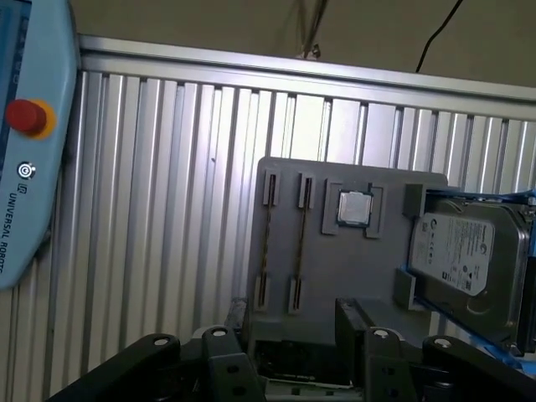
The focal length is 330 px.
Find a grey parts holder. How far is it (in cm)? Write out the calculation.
Position in the image: (313, 260)
Edges: (251, 247), (406, 261)
Size in pixels = sqrt((406 - 251)^2 + (261 - 247)^2) = 156 px
Actual size: about 17.0 cm
Depth = focal length * actual size / size in pixels = 330 * 17.0 / 156 = 36.0 cm
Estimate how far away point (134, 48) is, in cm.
34.4
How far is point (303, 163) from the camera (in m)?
0.351
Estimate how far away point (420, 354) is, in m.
0.108
